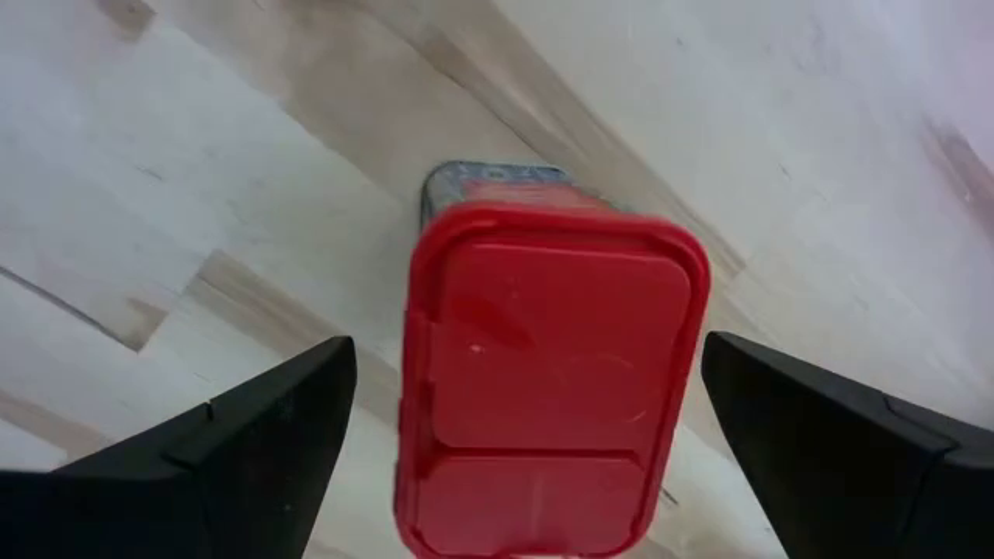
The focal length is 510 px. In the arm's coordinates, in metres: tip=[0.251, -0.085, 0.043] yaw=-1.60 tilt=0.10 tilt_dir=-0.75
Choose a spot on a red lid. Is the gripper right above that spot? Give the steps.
Red lid: pixel (542, 373)
Spot straight below the gripper: (543, 361)
Gap right in the image ≈ -0.005 m
Gap up in the image ≈ 0.012 m (as if seen from straight overhead; perspective puts the point's pixel below the landing spot)
Image right, in the arm's axes = (cos(yaw), sin(yaw)) = (cos(-1.60), sin(-1.60)) = (-0.029, -1.000)
Image up, in the arm's axes = (-sin(yaw), cos(yaw)) = (1.000, -0.029)
Move = gap right * image right + gap up * image up = -0.005 * (-0.029, -1.000) + 0.012 * (1.000, -0.029) = (0.012, 0.005) m
Goal = tip + move = (0.251, -0.085) + (0.012, 0.005) = (0.263, -0.080) m
Distance to move = sqrt(0.012^2 + 0.005^2) = 0.013 m
Lined up (within 0.02 m)? 0.013 < 0.02, so yes
